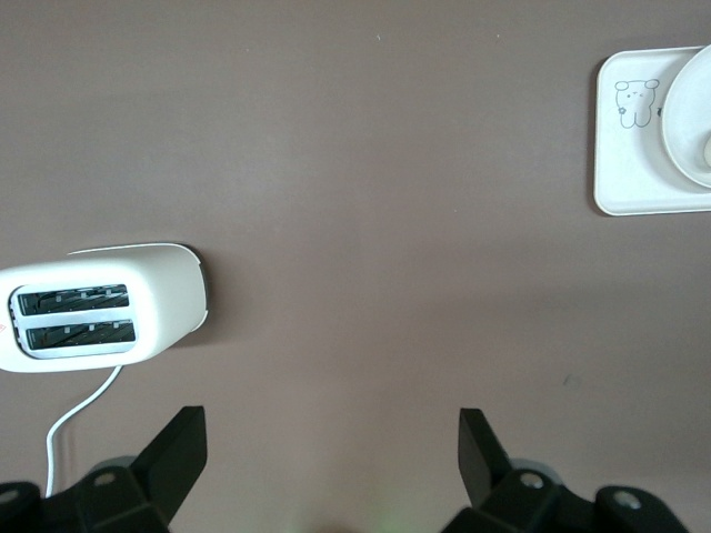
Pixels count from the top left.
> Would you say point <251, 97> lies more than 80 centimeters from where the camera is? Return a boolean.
False
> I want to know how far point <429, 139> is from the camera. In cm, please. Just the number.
60.3
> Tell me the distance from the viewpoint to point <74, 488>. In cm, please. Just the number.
10.3
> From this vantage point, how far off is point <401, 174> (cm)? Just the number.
61.2
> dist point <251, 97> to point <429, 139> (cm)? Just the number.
25.5
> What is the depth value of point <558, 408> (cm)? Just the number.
66.4
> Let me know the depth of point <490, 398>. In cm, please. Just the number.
66.3
